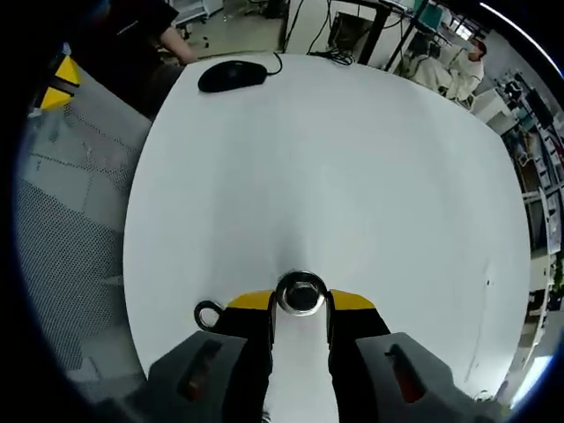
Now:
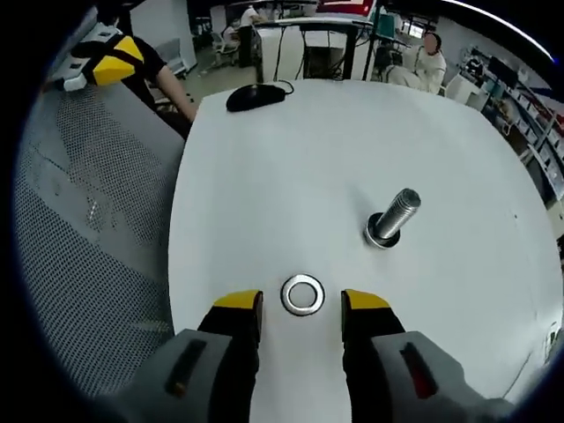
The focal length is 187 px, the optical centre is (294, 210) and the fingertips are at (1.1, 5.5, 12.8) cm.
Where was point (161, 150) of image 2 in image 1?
[125, 133]
